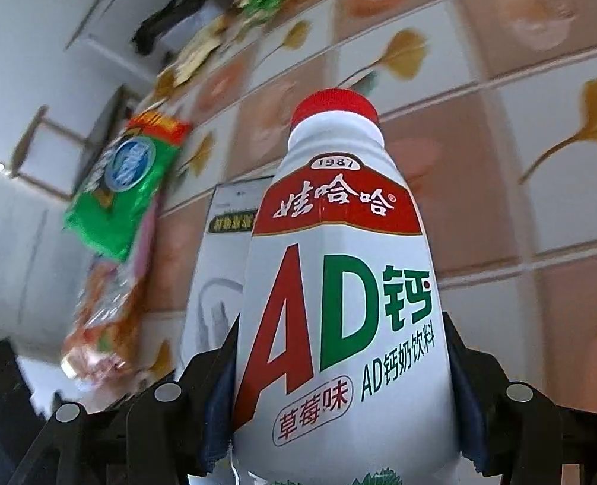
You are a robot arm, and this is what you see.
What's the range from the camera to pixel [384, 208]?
10.0 centimeters.
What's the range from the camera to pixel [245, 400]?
8.6 centimeters.
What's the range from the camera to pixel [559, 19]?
13.4 centimeters.
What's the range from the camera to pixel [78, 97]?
144.5 centimeters.
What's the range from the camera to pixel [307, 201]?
10.3 centimeters.
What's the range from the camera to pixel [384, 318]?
8.5 centimeters.
